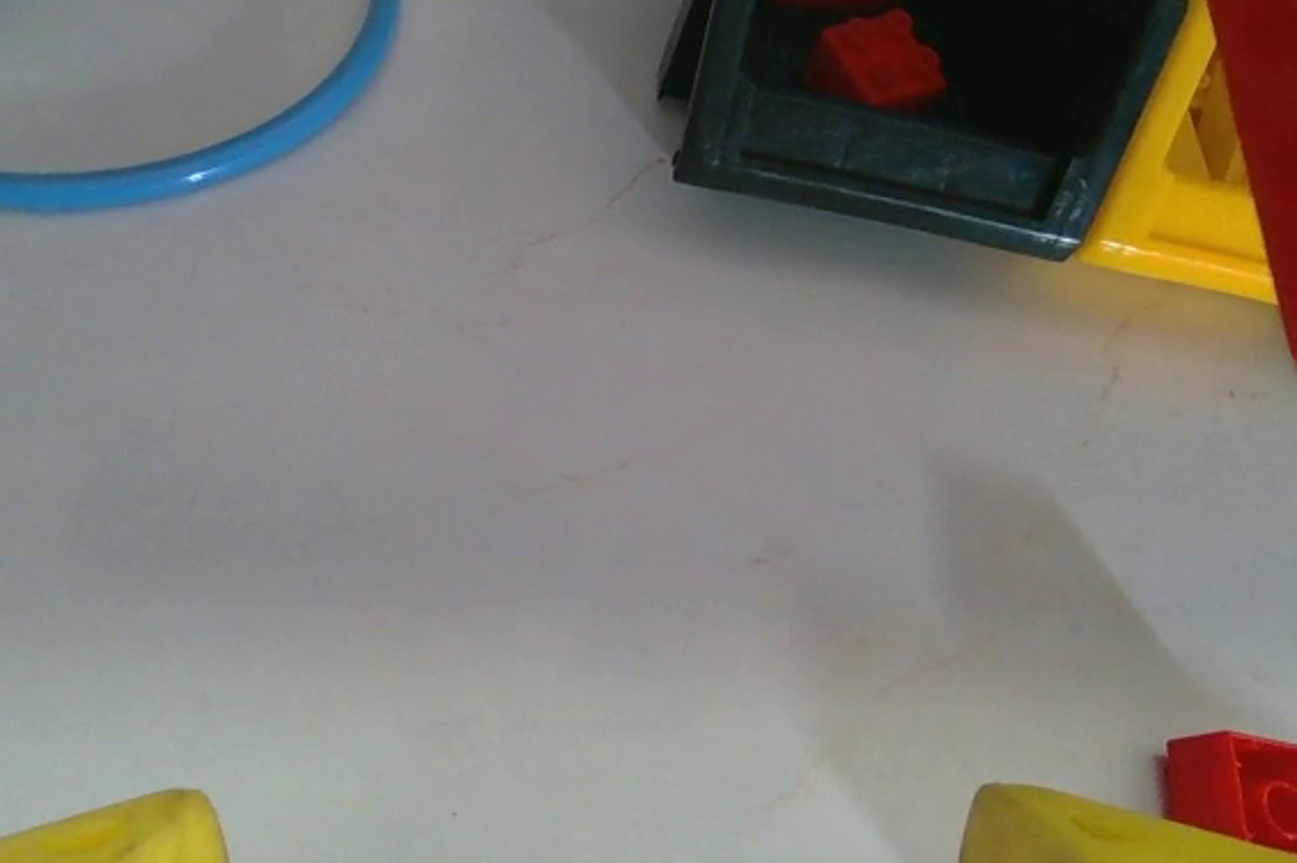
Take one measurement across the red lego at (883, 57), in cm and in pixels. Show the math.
True size ~ 4.0 cm
Edge pixels: (818, 42), (941, 71)
Size in pixels = sqrt((941 - 818)**2 + (71 - 42)**2) = 126 px
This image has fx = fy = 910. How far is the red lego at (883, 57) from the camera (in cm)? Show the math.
Distance from the camera = focal length * true size / size in pixels = 910 * 4.0 / 126 = 28.9 cm
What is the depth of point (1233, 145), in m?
0.27
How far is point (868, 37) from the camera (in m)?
0.28
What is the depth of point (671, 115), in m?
0.28
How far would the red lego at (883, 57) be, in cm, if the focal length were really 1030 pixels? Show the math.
Distance from the camera = focal length * true size / size in pixels = 1030 * 4.0 / 126 = 32.7 cm
